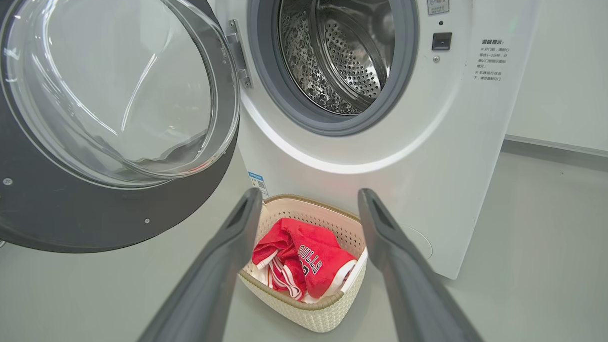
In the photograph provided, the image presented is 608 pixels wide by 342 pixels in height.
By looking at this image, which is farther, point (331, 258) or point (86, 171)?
point (331, 258)

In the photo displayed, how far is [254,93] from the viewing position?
0.532 metres

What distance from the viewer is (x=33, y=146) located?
248mm

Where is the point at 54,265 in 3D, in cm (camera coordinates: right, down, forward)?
(-74.7, 28.0, 66.5)

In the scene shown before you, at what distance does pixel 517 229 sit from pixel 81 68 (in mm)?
867

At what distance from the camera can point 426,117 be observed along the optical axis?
14.70 inches

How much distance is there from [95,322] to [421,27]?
0.846m

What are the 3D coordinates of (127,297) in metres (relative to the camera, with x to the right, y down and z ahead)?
(-0.435, 0.311, 0.558)

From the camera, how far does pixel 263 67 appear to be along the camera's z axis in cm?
47.6

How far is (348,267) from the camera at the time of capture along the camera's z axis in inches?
17.48

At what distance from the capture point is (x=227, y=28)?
45.3 centimetres

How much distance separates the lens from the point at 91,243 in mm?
292

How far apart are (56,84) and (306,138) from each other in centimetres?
38.7

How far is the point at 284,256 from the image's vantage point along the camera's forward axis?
0.522 m

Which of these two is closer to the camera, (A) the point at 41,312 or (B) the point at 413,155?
(B) the point at 413,155

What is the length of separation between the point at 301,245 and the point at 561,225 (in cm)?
63.1
